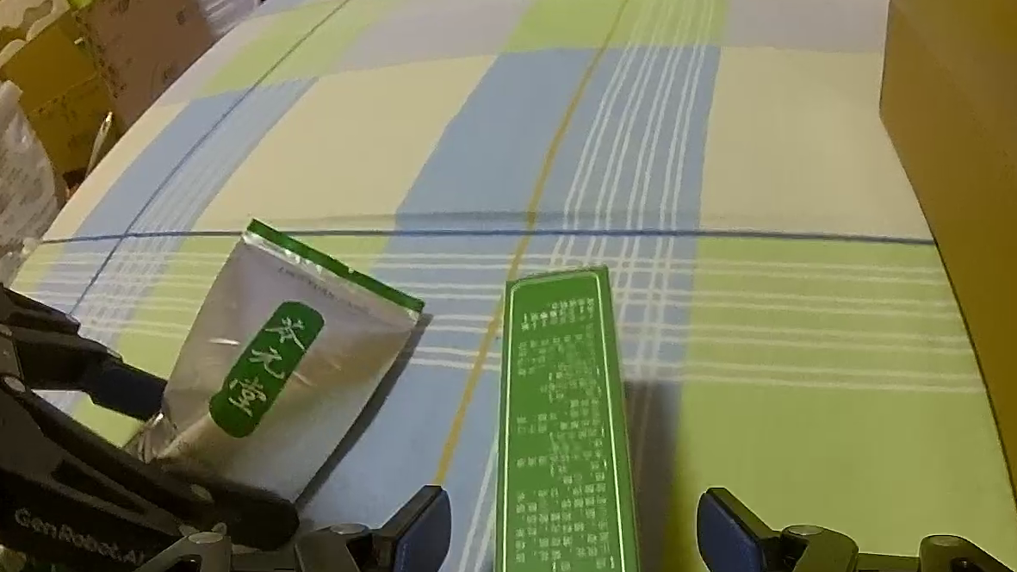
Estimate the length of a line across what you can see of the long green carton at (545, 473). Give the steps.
Actual span ≈ 3.1 cm
Endpoints: (497, 475), (631, 471)
Span in the image = √((631 − 497)² + (475 − 471)²) = 134 px
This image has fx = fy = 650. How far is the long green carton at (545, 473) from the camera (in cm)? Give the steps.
Depth = focal length × actual span ÷ span in the image = 650 × 3.1 ÷ 134 = 15.0 cm
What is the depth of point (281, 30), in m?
0.527
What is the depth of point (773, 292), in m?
0.240
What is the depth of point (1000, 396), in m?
0.182
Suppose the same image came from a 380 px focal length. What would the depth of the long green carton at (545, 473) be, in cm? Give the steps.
Depth = focal length × actual span ÷ span in the image = 380 × 3.1 ÷ 134 = 8.8 cm
